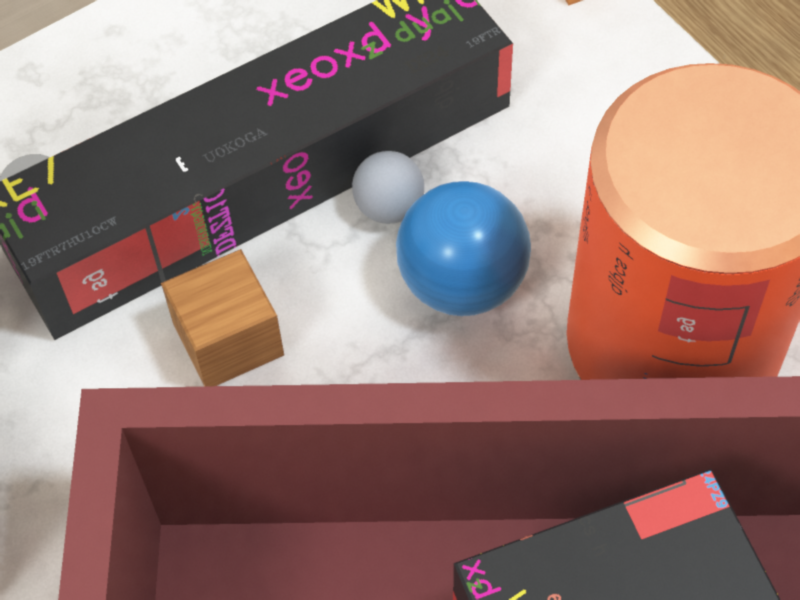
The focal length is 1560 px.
From the lens, the block @ (224, 318) is about 51 centimeters away.
The distance between the lens and the box @ (246, 152) is 54 centimeters.
Looking through the camera, the can @ (690, 229) is about 43 centimeters away.
From the camera's viewpoint, the farther of the surface at (744, 346) and the surface at (533, 77) is the surface at (533, 77).
The actual distance between the can @ (690, 229) and the ball @ (463, 248) is close to 10 centimeters.
The offset in depth of the surface at (41, 215) relative to the surface at (596, 393) is 8 centimeters.
The camera is separated from the ball @ (463, 248) by 51 centimeters.
